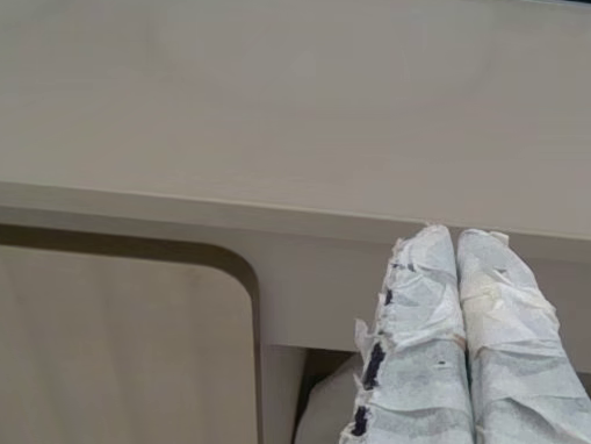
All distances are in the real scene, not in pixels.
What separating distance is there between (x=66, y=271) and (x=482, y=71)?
26.1 centimetres

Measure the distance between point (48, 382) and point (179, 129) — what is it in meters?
0.16

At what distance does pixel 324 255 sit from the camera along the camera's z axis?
364 mm

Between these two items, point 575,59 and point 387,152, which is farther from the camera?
point 575,59

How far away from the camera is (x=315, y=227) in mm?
352

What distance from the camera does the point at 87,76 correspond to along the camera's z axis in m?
0.43

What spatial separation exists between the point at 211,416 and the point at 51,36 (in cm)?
23.7

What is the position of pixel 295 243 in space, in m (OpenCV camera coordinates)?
(0.001, 0.011, 0.362)

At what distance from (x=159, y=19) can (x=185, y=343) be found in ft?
0.69

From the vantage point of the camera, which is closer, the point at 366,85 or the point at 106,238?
the point at 106,238

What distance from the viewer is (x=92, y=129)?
39.4cm

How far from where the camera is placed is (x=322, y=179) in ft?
1.21

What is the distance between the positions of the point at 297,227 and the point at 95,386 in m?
0.16

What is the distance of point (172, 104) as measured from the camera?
0.42 meters

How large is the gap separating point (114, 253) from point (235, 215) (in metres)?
0.06

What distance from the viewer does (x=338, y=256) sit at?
14.32 inches

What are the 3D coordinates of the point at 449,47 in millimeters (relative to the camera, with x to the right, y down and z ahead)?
(98, -109, 477)

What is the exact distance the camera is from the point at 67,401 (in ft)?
1.44

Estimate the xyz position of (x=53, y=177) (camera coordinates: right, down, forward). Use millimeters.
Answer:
(-108, -19, 363)

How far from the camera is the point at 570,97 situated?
17.15 inches
